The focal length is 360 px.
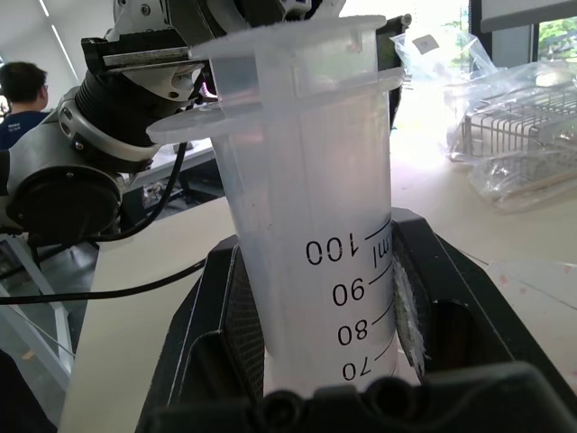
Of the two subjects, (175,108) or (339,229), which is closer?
(339,229)

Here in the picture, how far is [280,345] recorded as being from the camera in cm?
8.2

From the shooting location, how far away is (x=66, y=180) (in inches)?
8.39

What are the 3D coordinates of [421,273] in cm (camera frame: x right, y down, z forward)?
(2.5, 1.1, 6.5)

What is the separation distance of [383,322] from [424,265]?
0.022 m

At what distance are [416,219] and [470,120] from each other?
0.491 m

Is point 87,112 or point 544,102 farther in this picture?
point 544,102

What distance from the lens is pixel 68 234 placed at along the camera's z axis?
0.778 feet

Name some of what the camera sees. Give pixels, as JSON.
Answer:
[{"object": "clear barrel", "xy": [306, 207]}]

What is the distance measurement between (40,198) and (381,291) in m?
0.218

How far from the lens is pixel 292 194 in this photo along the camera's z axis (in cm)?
6.7

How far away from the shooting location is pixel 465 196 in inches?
17.25

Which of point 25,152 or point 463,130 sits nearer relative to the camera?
point 25,152

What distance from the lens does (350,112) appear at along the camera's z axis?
66mm

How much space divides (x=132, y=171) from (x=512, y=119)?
0.441 m

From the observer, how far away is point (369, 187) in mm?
71

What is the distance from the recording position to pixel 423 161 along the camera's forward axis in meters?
0.571

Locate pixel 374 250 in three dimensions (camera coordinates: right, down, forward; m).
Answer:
(0.019, 0.008, 0.075)
